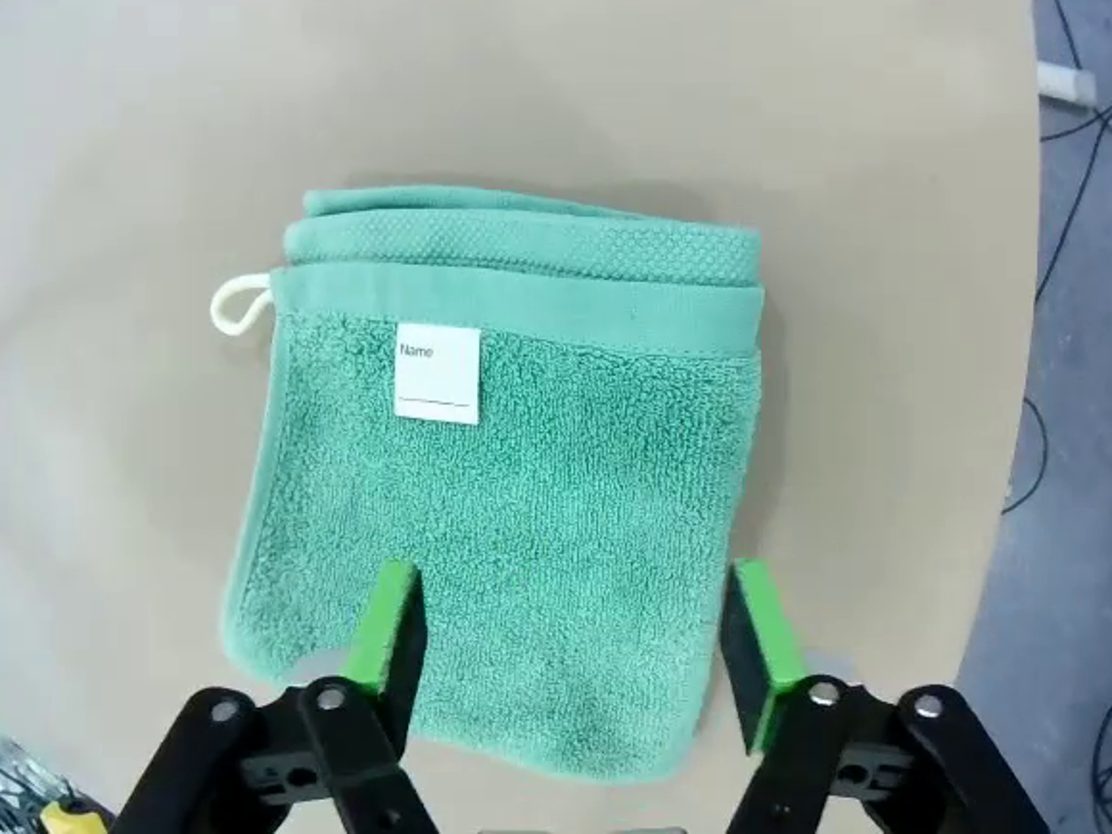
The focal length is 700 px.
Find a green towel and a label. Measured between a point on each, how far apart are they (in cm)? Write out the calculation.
Green towel: at (510, 489), depth ≈ 21.2 cm
Label: at (438, 372), depth ≈ 21.7 cm
Gap in the image plane ≈ 4.3 cm
Depth gap = 21.7 - 21.2 = 0.5 cm
Distance = √(gap in the image plane² + depth gap²) = √(4.3² + 0.5²) = 4.3 cm
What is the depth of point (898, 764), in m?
0.086
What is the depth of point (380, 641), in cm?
11.2
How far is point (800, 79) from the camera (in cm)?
20.8
